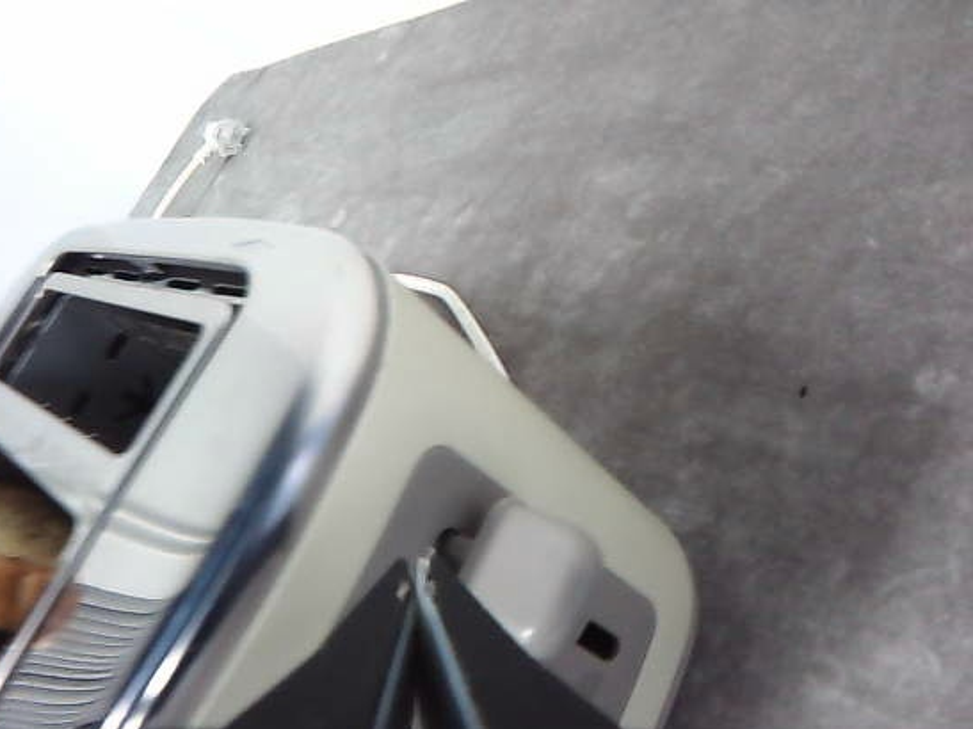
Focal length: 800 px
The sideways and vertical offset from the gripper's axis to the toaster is 3 cm to the left and 2 cm up.
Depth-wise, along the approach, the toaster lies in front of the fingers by 4 cm.
